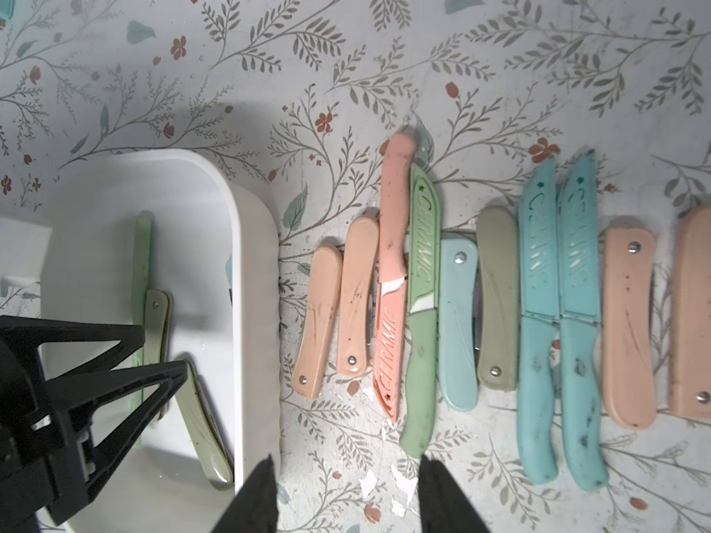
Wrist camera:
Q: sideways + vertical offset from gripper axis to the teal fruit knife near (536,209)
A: right: 10.2 centimeters; up: 3.0 centimeters
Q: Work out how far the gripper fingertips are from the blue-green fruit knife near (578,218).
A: 17.7 centimeters
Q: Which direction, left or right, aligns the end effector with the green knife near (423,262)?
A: right
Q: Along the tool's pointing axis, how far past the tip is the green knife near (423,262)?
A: 14.0 centimeters
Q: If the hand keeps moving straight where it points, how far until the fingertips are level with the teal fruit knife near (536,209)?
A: 13.4 centimeters
